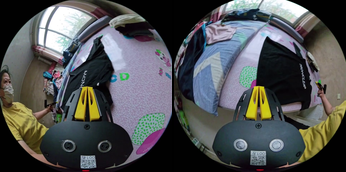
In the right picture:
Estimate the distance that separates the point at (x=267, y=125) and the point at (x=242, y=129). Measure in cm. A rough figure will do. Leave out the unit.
3
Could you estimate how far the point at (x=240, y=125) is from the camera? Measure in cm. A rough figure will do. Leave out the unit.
4
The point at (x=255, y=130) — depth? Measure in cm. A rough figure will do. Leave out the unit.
4
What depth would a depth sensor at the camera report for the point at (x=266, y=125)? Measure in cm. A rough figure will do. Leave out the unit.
5
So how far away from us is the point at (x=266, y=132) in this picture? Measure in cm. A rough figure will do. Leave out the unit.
4
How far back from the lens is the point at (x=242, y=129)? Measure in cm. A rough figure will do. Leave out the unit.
4
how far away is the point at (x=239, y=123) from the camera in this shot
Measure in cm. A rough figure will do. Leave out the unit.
5
